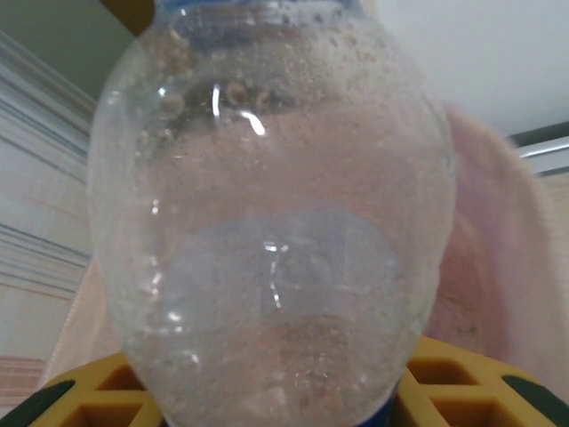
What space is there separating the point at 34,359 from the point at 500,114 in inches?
23.08

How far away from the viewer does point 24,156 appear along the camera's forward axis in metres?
0.321

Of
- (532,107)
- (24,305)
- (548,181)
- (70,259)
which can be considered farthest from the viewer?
(532,107)

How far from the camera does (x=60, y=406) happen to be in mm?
57

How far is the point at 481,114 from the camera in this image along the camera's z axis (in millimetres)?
454

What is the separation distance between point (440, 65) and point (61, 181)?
427mm

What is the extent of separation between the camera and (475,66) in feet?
1.275

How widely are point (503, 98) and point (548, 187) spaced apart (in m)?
0.124

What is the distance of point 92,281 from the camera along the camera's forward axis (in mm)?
223

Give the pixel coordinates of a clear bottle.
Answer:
[266,222]

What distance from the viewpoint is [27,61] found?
0.315 metres

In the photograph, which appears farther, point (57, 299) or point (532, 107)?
point (532, 107)

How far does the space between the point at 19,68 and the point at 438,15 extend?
15.64 inches

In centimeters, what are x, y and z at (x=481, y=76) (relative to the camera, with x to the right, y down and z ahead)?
(23.4, -15.7, 40.1)

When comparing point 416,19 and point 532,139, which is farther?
point 532,139

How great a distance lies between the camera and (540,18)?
335 mm

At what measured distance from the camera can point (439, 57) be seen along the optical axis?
38.0cm

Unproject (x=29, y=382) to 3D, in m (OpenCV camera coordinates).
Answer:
(-0.214, 0.146, 0.293)
